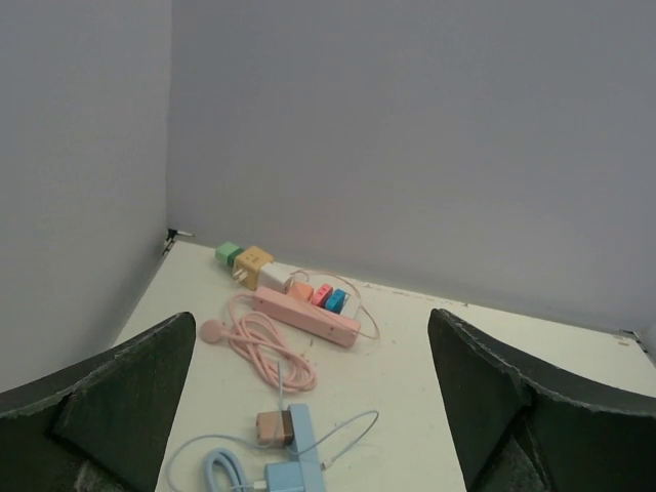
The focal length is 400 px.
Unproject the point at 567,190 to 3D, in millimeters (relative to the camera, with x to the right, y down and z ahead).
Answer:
(452, -115, 770)

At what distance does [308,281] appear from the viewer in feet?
2.750

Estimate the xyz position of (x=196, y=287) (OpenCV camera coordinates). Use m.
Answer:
(-0.259, 0.071, 0.747)

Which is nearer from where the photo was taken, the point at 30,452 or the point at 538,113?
the point at 30,452

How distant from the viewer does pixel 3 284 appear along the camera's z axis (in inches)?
15.39

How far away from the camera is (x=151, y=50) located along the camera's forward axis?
0.590m

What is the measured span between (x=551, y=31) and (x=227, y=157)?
1.927ft

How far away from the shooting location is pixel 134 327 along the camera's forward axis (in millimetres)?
645

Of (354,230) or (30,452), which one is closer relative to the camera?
(30,452)

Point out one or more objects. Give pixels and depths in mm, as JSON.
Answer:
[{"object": "strip", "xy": [303, 441], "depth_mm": 533}, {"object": "brown plug", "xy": [273, 426], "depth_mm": 540}]

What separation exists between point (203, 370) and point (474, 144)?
603 mm

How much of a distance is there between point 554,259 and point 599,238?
0.096 meters

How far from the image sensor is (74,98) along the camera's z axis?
1.423ft

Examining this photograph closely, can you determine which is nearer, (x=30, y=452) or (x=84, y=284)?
(x=30, y=452)

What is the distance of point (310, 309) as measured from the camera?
0.705 metres

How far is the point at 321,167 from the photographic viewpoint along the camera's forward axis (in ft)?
2.518

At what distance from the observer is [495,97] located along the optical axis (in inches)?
26.55

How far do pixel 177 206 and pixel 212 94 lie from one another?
25.6 cm
